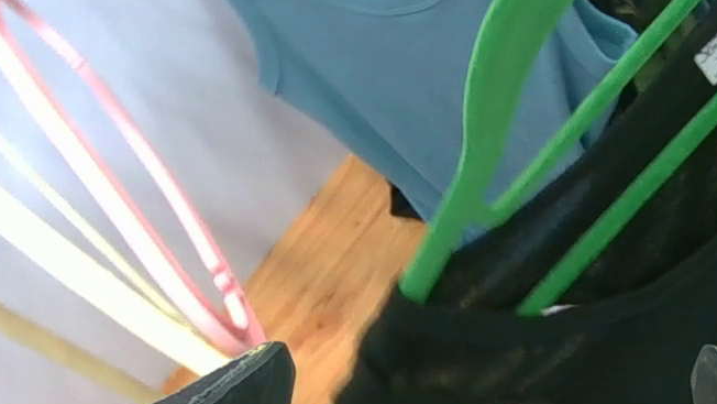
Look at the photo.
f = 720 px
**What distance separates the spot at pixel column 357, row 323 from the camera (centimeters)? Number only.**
82.9

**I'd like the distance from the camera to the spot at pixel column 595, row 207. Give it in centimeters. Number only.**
25.9

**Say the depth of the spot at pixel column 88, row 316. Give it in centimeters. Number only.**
84.4

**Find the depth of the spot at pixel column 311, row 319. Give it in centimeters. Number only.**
86.6

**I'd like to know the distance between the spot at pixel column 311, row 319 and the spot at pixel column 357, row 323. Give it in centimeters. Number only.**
6.5

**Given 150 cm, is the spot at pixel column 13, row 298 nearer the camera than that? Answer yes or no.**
yes

